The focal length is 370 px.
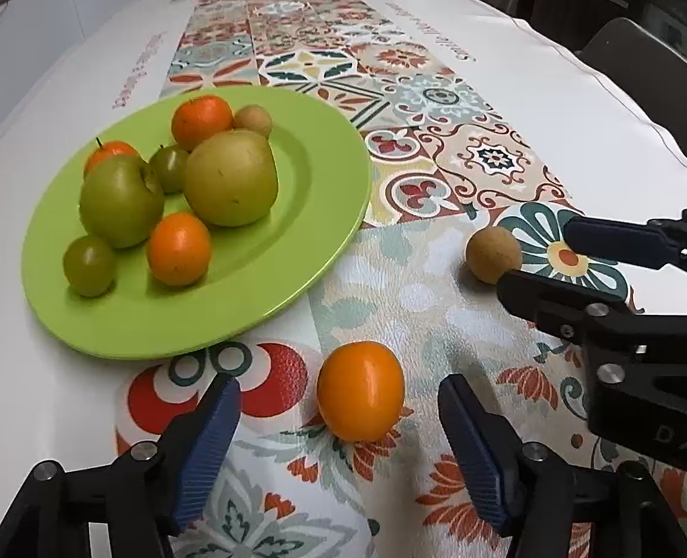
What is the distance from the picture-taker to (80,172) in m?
0.202

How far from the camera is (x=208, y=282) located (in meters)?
0.164

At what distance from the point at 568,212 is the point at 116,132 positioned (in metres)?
0.328

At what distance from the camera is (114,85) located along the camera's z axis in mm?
324

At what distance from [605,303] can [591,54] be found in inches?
22.12

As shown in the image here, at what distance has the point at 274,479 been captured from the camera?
12.4 centimetres

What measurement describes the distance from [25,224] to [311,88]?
0.261 metres

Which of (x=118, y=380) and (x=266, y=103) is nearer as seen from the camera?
(x=118, y=380)

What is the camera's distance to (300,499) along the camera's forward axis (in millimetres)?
120

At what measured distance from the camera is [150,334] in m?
0.136

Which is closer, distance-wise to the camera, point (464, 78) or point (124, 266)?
point (124, 266)

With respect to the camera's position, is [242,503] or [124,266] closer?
[242,503]

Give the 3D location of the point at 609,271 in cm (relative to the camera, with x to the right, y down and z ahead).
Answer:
(16.3, -0.5, 18.3)

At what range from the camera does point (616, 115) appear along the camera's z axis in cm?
31.6

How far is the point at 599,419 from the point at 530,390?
8.1 centimetres

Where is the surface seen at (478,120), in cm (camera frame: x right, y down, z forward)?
(10.9, -12.9, 26.5)

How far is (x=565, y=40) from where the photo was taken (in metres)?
1.541
